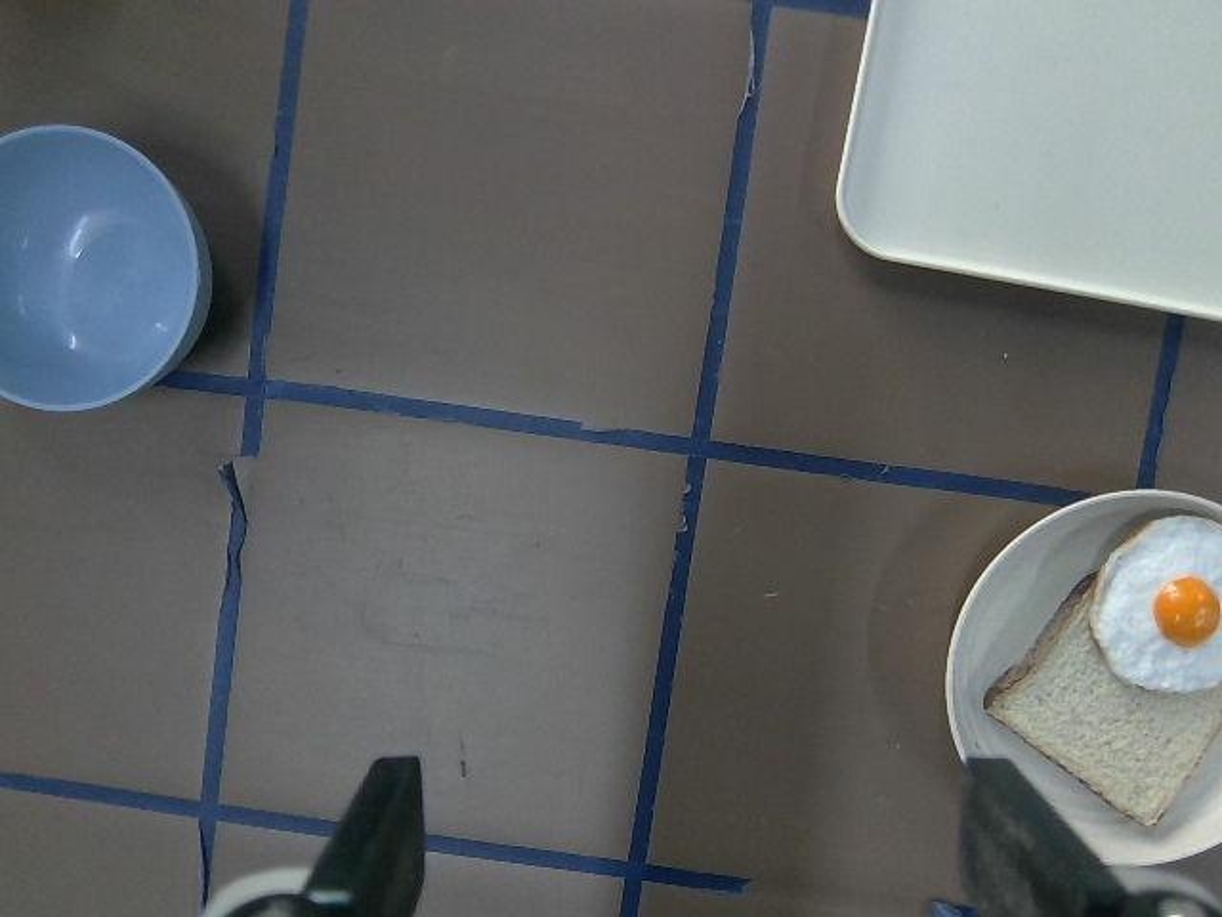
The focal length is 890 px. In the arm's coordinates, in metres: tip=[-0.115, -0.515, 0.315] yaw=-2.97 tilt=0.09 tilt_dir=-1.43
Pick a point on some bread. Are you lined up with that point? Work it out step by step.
Bread: pixel (1135, 744)
Where the gripper would land: (643, 554)
Offset right in the image ≈ 0.257 m
Offset up in the image ≈ -0.104 m
Image right, in the arm's axes = (cos(yaw), sin(yaw)) = (cos(-2.97), sin(-2.97)) = (-0.985, -0.171)
Image up, in the arm's axes = (-sin(yaw), cos(yaw)) = (0.171, -0.985)
Move = offset right × image right + offset up × image up = 0.257 × (-0.985, -0.171) + (-0.104) × (0.171, -0.985) = (-0.271, 0.058) m
Goal = tip + move = (-0.115, -0.515) + (-0.271, 0.058) = (-0.386, -0.457) m
Distance to move = √((-0.271)² + 0.058²) = 0.277 m
Lined up (within 0.02 m)? 0.277 ≥ 0.02, so no
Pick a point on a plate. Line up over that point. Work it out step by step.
Plate: pixel (1020, 591)
Where the gripper would land: (643, 554)
Offset right in the image ≈ 0.200 m
Offset up in the image ≈ -0.022 m
Image right, in the arm's axes = (cos(yaw), sin(yaw)) = (cos(-2.97), sin(-2.97)) = (-0.985, -0.171)
Image up, in the arm's axes = (-sin(yaw), cos(yaw)) = (0.171, -0.985)
Move = offset right × image right + offset up × image up = 0.200 × (-0.985, -0.171) + (-0.022) × (0.171, -0.985) = (-0.201, -0.013) m
Goal = tip + move = (-0.115, -0.515) + (-0.201, -0.013) = (-0.316, -0.528) m
Distance to move = √((-0.201)² + (-0.013)²) = 0.201 m
Lined up to begin with (within 0.02 m)? 0.201 ≥ 0.02, so no
